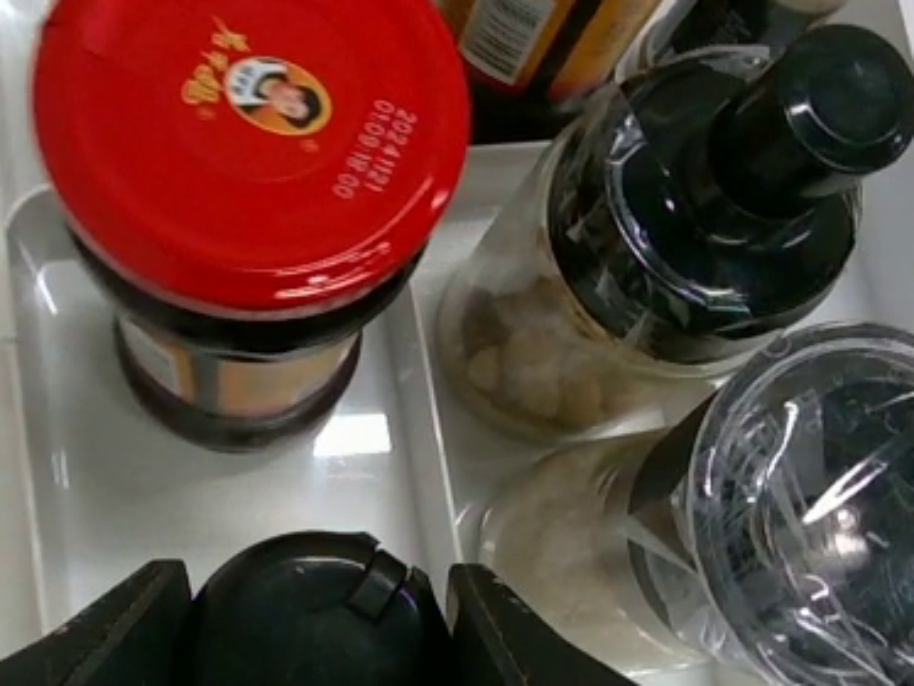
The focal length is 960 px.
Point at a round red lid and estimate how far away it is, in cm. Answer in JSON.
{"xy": [253, 96], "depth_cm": 14.1}
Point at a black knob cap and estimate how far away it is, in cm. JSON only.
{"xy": [831, 111], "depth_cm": 14.6}
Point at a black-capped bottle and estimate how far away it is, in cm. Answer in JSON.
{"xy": [677, 231], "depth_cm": 17.3}
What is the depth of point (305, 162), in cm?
14.0
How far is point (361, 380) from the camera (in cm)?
27.8
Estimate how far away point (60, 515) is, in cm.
26.0
